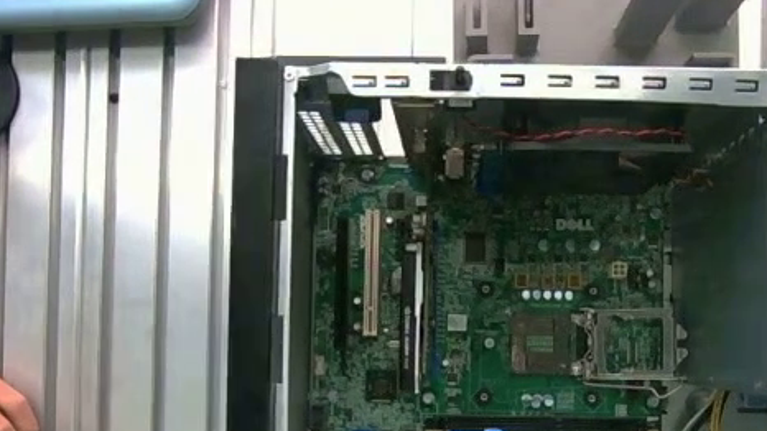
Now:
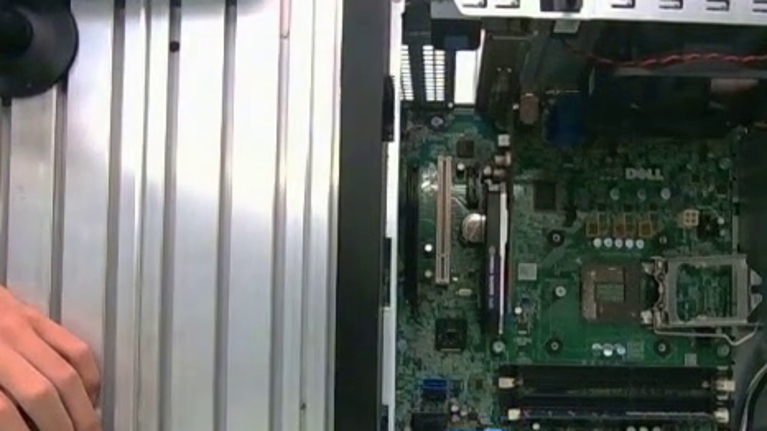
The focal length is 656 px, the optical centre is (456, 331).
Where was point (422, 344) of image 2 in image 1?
[352, 395]
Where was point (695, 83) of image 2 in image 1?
[595, 153]
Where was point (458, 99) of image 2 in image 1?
[387, 152]
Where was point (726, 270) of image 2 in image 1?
[657, 321]
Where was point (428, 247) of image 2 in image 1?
[357, 300]
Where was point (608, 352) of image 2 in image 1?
[536, 404]
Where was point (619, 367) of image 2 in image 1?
[548, 418]
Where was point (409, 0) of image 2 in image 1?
[302, 79]
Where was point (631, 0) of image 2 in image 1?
[520, 78]
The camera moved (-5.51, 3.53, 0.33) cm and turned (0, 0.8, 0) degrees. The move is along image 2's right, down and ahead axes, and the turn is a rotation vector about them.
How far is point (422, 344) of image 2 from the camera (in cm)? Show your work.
Match in image 1: (352, 395)
Lens distortion: small
Corrected for the turn = (352, 395) rotated by (0, -0.8, 0) degrees = (343, 395)
Parallax in x = 343 - 422 = -79 px
Pixels from centre = 343 - 456 = -113 px
Depth = (focal length * move right - pixels from centre * move ahead) / parallax = (656 * (-5.51) - (-113) * 0.33) / (-79) = (-3614.56 - (-37.29)) / (-79) = -3577.27 / (-79) = 45.3 cm
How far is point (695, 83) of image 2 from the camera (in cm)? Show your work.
Match in image 1: (595, 153)
Lens distortion: small
Corrected for the turn = (595, 153) rotated by (0, -0.8, 0) degrees = (585, 154)
Parallax in x = 585 - 695 = -110 px
Pixels from centre = 585 - 456 = 129 px
Depth = (focal length * move right - pixels from centre * move ahead) / parallax = (656 * (-5.51) - 129 * 0.33) / (-110) = (-3614.56 - 42.57) / (-110) = -3657.13 / (-110) = 33.2 cm
